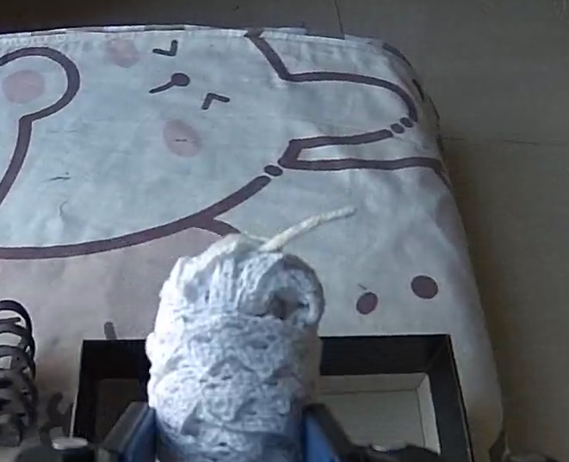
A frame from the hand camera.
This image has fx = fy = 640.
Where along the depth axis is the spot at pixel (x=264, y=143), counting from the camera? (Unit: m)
0.527
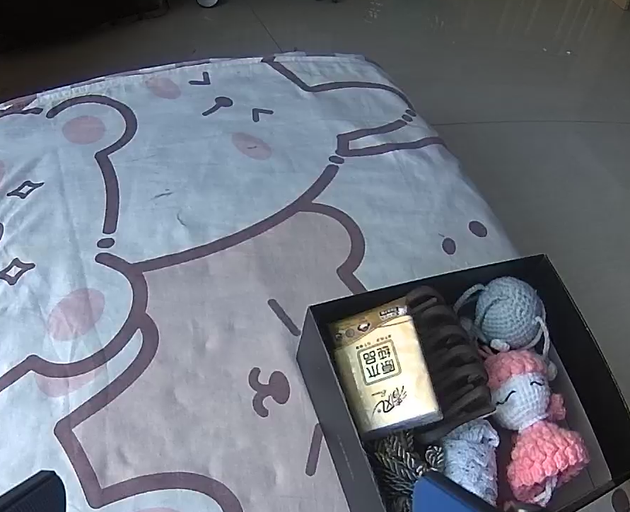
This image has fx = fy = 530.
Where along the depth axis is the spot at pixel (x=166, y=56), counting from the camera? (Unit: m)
0.921
